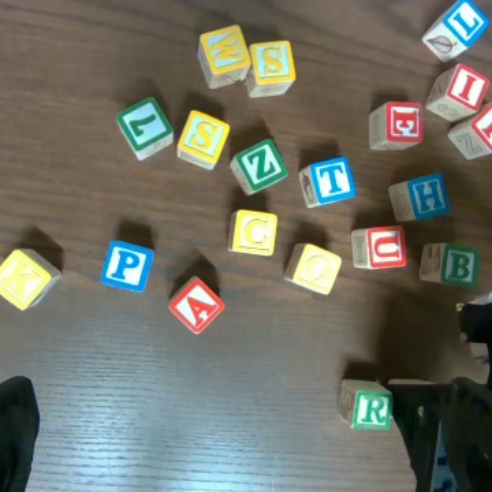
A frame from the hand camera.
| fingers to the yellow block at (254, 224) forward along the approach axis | 222 mm |
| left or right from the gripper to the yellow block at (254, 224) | Right |
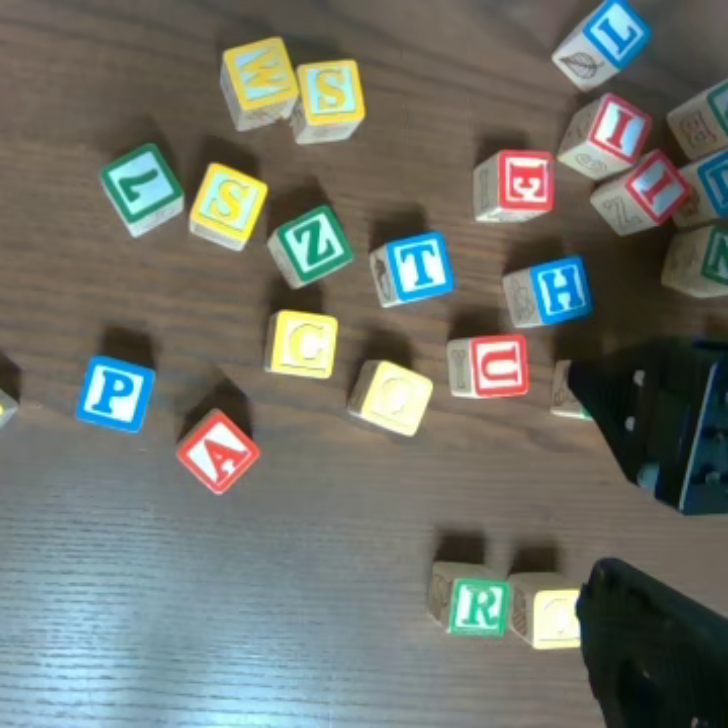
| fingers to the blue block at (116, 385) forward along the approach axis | 200 mm |
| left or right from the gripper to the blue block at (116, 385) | Left |
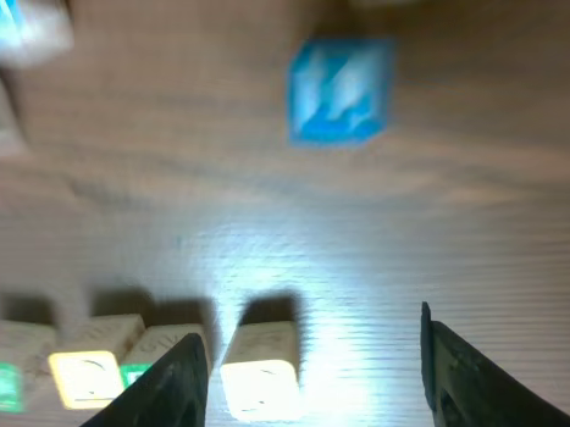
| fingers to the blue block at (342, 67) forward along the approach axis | 67 mm |
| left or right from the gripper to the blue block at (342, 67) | Right |
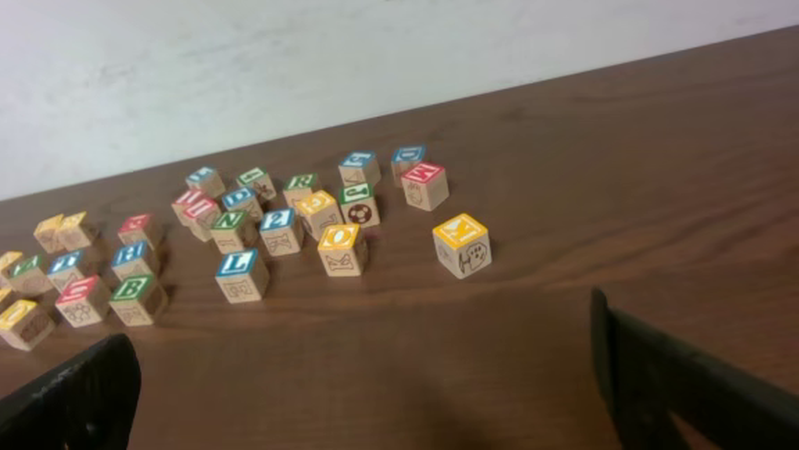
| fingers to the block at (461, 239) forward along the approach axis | 209 mm |
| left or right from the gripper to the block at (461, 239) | Right |
